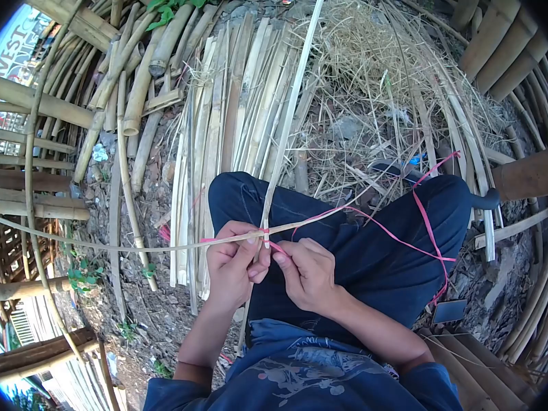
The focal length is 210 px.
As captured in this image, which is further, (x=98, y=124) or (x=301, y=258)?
(x=98, y=124)

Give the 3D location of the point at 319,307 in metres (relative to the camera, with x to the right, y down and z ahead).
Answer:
(0.063, 0.140, 0.260)

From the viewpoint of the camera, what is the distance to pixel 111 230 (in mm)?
780

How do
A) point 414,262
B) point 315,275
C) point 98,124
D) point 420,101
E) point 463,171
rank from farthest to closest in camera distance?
point 98,124 > point 420,101 > point 463,171 > point 414,262 > point 315,275

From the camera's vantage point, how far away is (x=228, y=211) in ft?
1.524

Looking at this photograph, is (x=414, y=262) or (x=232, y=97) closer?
(x=414, y=262)

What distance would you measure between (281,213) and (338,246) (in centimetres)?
14.9

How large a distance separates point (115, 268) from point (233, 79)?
95.3 centimetres

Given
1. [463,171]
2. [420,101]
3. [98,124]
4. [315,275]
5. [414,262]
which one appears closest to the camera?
[315,275]

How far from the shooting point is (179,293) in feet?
2.321

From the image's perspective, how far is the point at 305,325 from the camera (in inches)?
14.00

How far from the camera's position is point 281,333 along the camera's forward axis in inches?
13.68

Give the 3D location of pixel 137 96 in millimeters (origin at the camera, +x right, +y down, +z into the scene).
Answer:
(-495, -401, 575)

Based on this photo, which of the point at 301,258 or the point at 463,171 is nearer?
the point at 301,258

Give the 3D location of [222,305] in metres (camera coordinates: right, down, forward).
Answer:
(-0.066, 0.130, 0.247)

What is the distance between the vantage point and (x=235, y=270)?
237 millimetres

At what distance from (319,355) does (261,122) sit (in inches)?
23.36

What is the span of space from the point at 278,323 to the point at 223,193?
1.003ft

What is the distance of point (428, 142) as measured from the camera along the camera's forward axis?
482 mm

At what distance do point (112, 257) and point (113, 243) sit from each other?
75mm

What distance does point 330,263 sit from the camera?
0.266 m

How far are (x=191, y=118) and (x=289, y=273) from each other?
611 millimetres

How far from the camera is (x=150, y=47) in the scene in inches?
23.54
